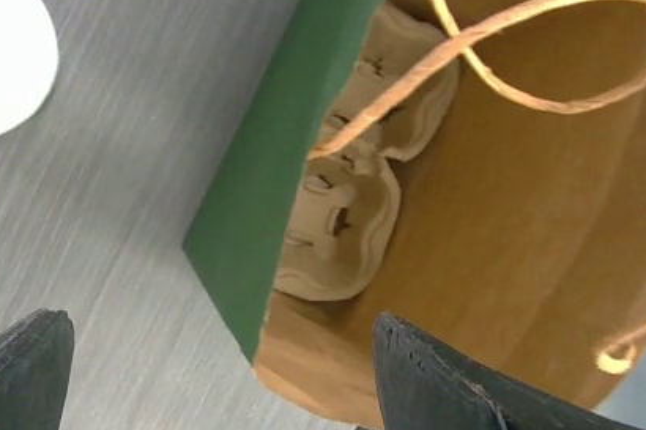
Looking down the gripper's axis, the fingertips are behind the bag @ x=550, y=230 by 9.7 centimetres.
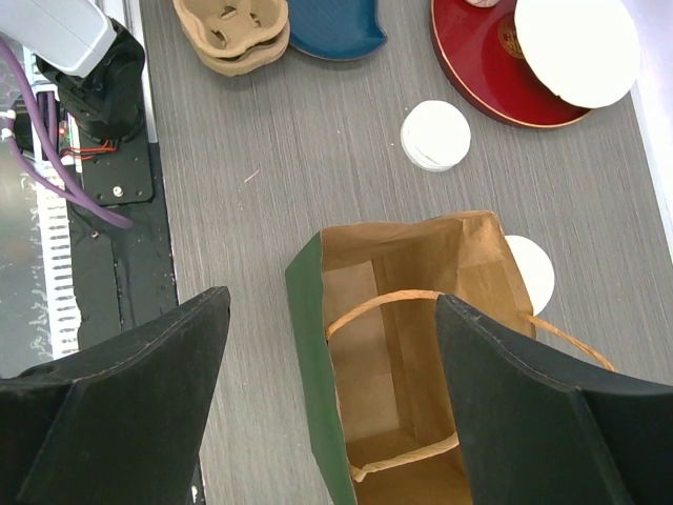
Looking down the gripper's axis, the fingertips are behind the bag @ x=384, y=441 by 5.3 centimetres.
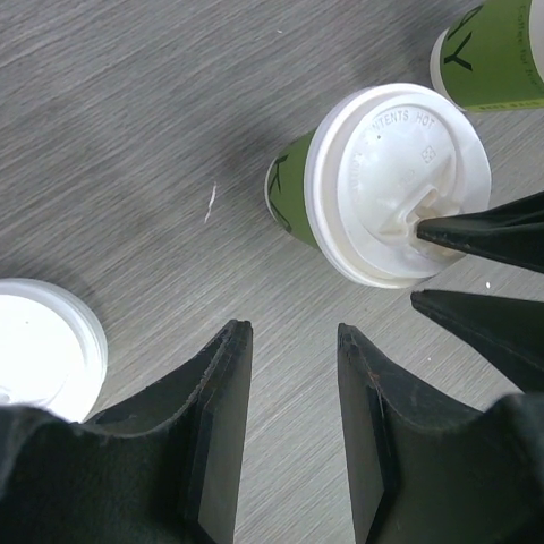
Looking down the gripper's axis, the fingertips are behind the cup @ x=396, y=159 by 7.1 centimetres.
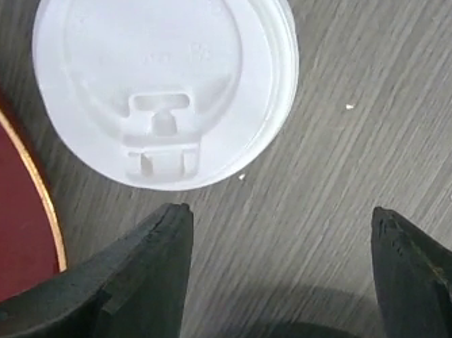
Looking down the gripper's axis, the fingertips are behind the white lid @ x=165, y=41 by 4.8 centimetres.
